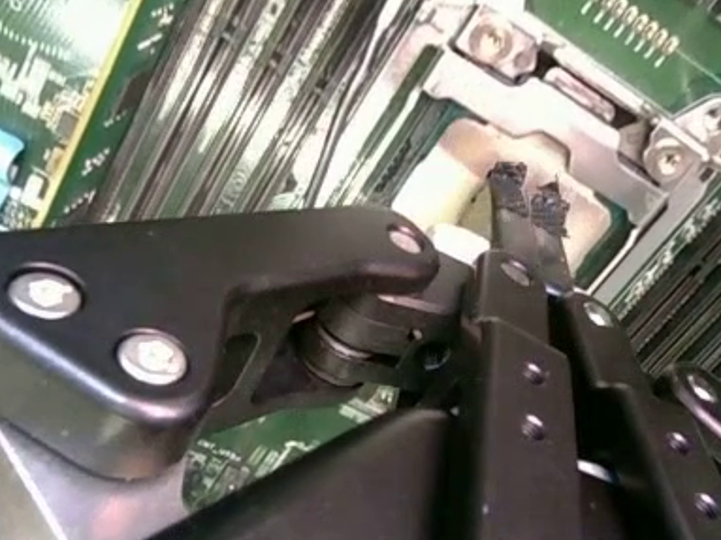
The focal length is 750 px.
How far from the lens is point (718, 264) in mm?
168

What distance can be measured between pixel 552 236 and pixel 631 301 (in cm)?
4.6

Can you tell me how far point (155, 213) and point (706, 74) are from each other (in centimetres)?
12.4

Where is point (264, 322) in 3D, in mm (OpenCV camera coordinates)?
(-12, 7, 96)

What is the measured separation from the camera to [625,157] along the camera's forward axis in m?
0.157

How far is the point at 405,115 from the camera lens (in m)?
0.157

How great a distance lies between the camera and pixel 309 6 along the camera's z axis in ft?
0.491

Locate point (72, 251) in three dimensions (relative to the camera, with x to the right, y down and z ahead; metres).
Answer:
(-0.029, -0.002, 0.081)

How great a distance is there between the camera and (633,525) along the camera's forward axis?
8.3cm

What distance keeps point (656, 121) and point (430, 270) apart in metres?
0.070

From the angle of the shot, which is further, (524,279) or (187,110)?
(187,110)

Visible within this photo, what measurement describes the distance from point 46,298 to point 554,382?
0.190 feet

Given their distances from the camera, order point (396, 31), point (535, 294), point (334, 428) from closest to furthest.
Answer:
point (535, 294) < point (396, 31) < point (334, 428)

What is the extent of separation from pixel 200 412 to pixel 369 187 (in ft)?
0.330

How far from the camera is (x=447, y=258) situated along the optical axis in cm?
12.6

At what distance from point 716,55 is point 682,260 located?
0.158 ft

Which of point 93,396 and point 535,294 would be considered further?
point 535,294

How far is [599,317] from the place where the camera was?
120 mm

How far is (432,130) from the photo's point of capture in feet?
0.513

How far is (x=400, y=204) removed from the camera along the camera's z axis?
162 millimetres

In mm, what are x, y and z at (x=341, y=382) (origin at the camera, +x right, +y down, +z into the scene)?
(-3, 18, 119)

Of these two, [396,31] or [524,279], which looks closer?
[524,279]

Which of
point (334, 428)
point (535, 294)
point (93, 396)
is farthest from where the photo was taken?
point (334, 428)
